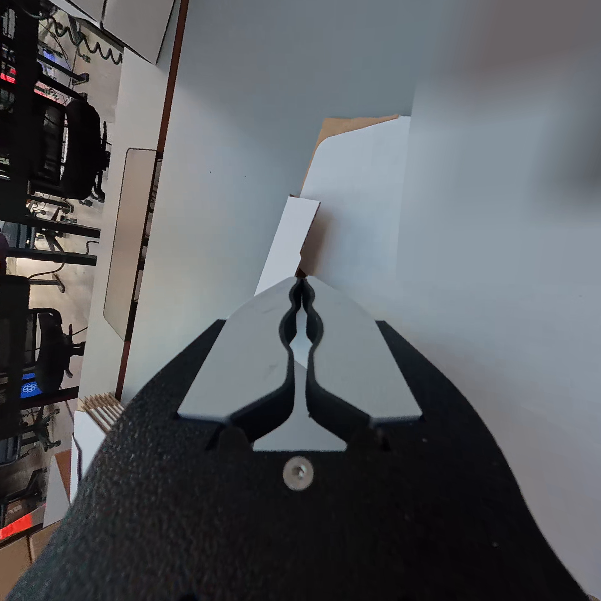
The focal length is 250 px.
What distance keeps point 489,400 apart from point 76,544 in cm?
14.1

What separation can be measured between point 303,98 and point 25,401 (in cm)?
246.6

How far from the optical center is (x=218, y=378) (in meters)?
0.072

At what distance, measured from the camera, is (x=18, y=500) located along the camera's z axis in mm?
3876

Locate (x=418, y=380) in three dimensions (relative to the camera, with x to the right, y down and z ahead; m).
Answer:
(0.034, 0.023, 0.072)

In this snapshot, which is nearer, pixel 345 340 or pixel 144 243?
pixel 345 340

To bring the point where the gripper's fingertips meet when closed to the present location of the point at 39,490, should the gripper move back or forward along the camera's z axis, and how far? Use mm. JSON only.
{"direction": "forward", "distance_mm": 3764}

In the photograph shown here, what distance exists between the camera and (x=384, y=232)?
141 mm

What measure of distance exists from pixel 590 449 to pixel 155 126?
0.441 meters

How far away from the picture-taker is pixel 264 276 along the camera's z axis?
0.185 meters

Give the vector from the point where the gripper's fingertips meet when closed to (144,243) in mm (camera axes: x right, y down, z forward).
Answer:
(-203, -64, 185)

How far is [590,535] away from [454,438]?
0.098 m

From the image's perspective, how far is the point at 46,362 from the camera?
171.3 cm

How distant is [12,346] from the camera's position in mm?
1313

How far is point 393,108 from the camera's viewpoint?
13.8 cm

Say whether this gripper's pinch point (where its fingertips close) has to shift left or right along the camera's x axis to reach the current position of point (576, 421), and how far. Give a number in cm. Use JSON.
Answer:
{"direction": "right", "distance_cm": 10.6}

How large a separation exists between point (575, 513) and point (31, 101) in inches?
70.80

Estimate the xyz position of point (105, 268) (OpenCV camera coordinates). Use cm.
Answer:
(-31.0, -5.1, 40.2)

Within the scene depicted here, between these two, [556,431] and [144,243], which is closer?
[556,431]

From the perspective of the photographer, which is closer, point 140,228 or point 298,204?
point 298,204

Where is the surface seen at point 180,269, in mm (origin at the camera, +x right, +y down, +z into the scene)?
(-129, -33, 270)

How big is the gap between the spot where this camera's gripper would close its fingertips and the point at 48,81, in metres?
2.142

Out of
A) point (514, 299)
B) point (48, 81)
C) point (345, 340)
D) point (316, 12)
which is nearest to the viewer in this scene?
point (345, 340)

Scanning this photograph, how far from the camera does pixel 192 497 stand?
4.6 centimetres

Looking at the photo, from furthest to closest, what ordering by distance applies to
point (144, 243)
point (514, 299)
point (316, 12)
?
point (144, 243)
point (316, 12)
point (514, 299)

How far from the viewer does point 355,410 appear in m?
0.064

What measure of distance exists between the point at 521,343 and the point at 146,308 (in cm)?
35.4
